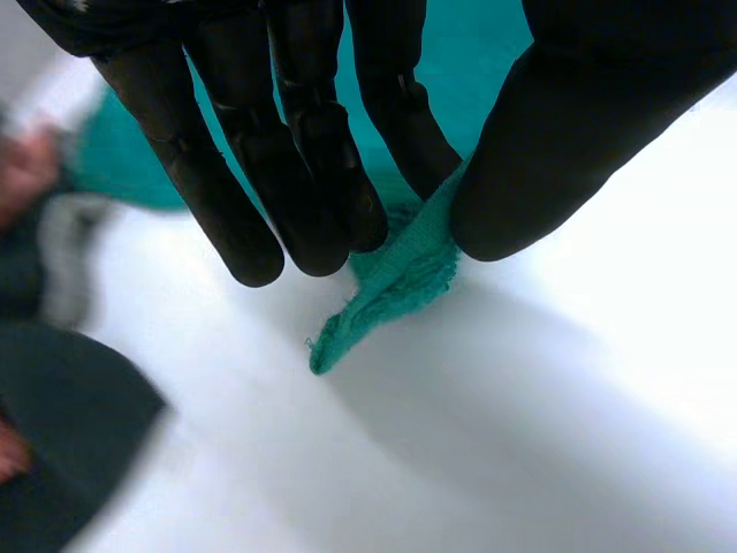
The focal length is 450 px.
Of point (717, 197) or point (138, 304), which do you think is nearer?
point (717, 197)

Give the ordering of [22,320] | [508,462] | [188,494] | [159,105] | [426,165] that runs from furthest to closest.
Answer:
[22,320], [188,494], [508,462], [426,165], [159,105]

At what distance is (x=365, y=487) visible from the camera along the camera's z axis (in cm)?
18.4

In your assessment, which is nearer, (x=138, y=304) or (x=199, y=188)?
(x=199, y=188)

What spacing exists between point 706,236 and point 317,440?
0.602 feet

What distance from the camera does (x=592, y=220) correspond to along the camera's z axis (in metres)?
0.20

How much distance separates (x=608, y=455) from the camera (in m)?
0.16

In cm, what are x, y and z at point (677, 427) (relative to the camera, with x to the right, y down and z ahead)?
(11.0, 5.3, 15.9)

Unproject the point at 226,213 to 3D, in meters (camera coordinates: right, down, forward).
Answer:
(-0.037, -0.017, 0.118)

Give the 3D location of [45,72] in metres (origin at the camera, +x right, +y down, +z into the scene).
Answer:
(-0.417, -0.269, 0.577)

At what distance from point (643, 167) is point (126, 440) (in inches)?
10.91

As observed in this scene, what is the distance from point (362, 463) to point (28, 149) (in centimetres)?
36.7

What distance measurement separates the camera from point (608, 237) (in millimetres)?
194

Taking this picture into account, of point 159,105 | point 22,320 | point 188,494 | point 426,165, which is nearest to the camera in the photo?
point 159,105

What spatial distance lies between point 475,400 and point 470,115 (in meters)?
0.14

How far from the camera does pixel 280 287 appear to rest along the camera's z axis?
0.784 feet

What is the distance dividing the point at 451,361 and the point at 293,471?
8.5 centimetres

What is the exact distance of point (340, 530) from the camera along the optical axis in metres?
0.18

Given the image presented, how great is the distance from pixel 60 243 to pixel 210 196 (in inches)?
9.10

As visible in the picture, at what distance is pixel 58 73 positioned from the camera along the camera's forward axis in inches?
22.99

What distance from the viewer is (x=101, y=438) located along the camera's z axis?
0.22 m

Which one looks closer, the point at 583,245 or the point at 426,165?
the point at 426,165

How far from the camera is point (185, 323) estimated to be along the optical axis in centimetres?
25.3
